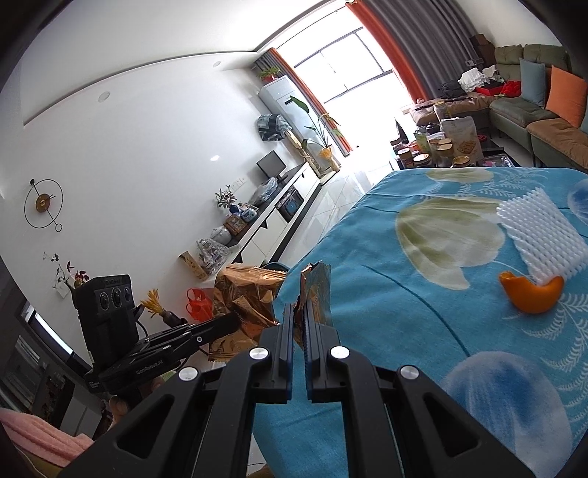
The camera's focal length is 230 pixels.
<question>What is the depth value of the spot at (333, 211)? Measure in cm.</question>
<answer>approx. 223.1 centimetres</answer>
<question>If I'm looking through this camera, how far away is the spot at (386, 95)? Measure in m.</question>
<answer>approx. 2.816 metres</answer>
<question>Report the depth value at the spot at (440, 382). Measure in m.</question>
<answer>approx. 0.119 metres</answer>
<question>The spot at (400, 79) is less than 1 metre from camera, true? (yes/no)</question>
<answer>no</answer>
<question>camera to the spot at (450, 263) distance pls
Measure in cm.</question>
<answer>approx. 18.8 centimetres</answer>
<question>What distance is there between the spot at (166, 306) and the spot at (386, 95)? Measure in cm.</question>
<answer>approx. 413.5 centimetres</answer>
